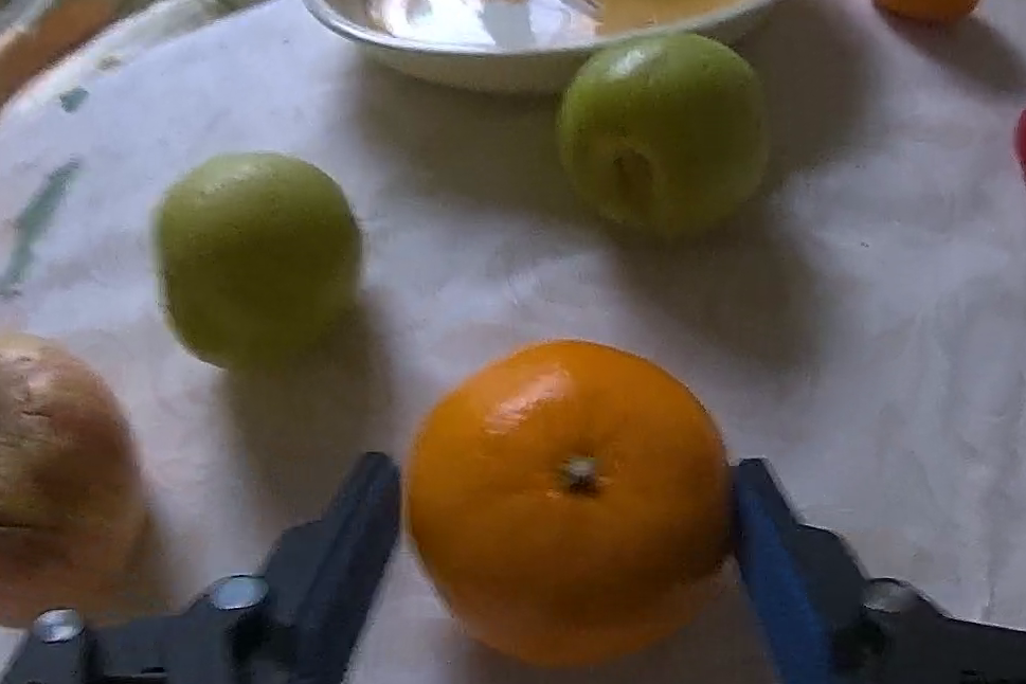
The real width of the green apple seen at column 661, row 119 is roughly 5 centimetres.
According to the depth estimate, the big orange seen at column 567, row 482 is 9 centimetres from the camera.
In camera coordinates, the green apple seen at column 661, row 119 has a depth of 14 centimetres.
